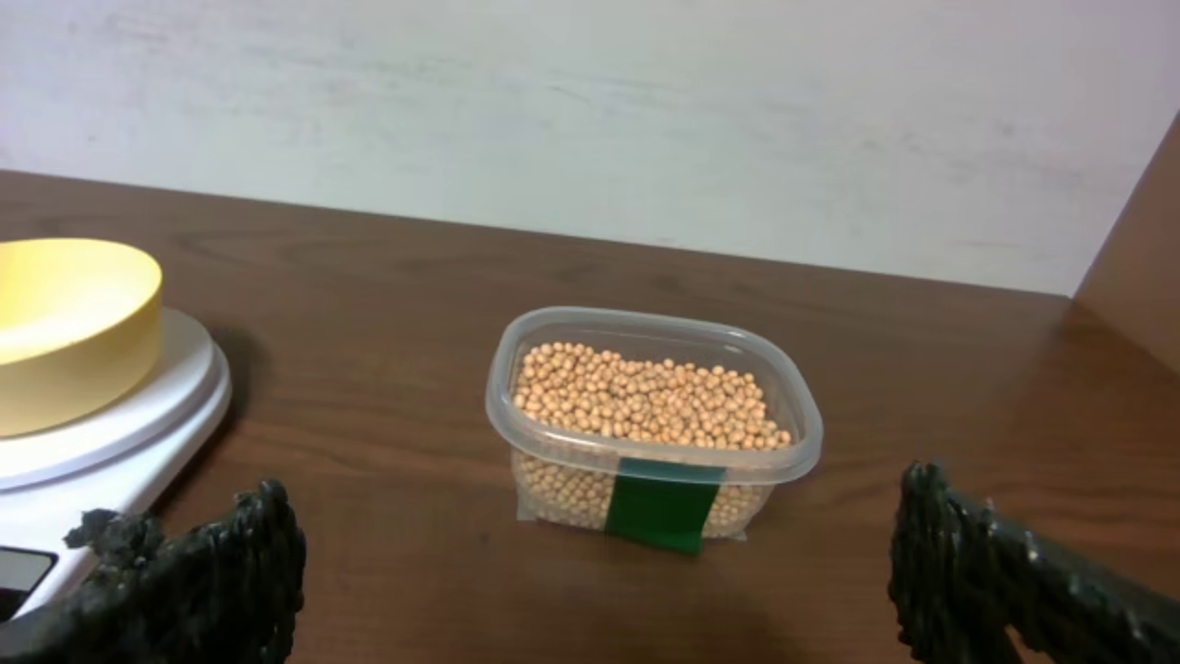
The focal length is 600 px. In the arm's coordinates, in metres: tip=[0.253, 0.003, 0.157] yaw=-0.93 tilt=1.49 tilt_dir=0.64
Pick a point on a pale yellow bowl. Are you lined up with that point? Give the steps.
Pale yellow bowl: at (80, 284)
Spot straight below the gripper: below the picture
Error right in the picture ≈ -0.265 m
Error up in the picture ≈ 0.219 m
Picture right, in the arm's axes = (cos(yaw), sin(yaw)) = (cos(-0.93), sin(-0.93)) = (0.598, -0.802)
Picture up, in the arm's axes = (-sin(yaw), cos(yaw)) = (0.802, 0.598)
Move = error right × picture right + error up × picture up = -0.265 × (0.598, -0.802) + 0.219 × (0.802, 0.598) = (0.017, 0.343) m
New position = tip + move = (0.253, 0.003) + (0.017, 0.343) = (0.270, 0.346) m
Length of the move = √(0.017² + 0.343²) = 0.343 m
Lined up (within 0.02 m)? 0.343 ≥ 0.02, so no
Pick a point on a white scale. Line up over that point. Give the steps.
White scale: at (100, 462)
Spot straight below the gripper: below the picture
Error right in the picture ≈ -0.205 m
Error up in the picture ≈ 0.133 m
Picture right, in the arm's axes = (cos(yaw), sin(yaw)) = (cos(-0.93), sin(-0.93)) = (0.598, -0.802)
Picture up, in the arm's axes = (-sin(yaw), cos(yaw)) = (0.802, 0.598)
Move = error right × picture right + error up × picture up = -0.205 × (0.598, -0.802) + 0.133 × (0.802, 0.598) = (-0.016, 0.244) m
New position = tip + move = (0.253, 0.003) + (-0.016, 0.244) = (0.237, 0.247) m
Length of the move = √((-0.016)² + 0.244²) = 0.245 m
Lined up before moving (within 0.02 m)? 0.245 ≥ 0.02, so no
